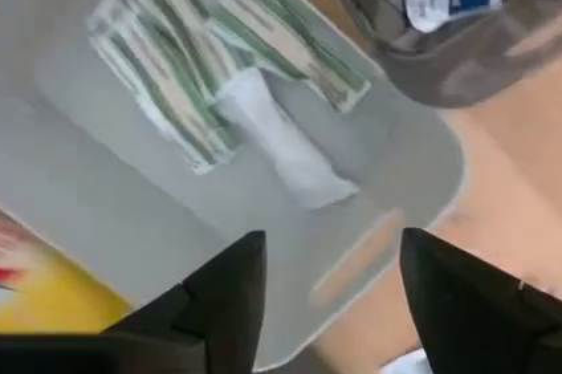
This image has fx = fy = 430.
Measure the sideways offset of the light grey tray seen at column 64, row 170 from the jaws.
0.121 m to the left
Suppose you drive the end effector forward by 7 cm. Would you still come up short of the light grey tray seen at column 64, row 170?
Yep
